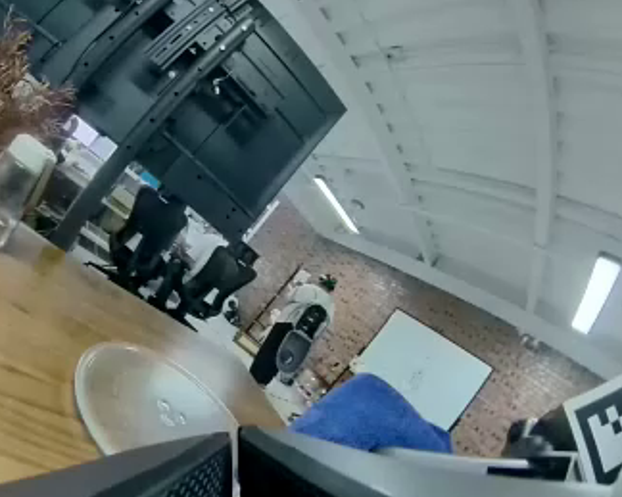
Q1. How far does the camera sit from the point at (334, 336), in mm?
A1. around 4083 mm

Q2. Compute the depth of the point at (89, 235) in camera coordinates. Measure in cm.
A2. around 253.9 cm

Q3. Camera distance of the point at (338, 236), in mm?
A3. around 5027 mm

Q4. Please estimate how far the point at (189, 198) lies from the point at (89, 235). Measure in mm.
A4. around 2652 mm

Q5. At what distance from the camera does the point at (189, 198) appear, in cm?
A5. around 79.4 cm

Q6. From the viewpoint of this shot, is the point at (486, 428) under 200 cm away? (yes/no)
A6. no

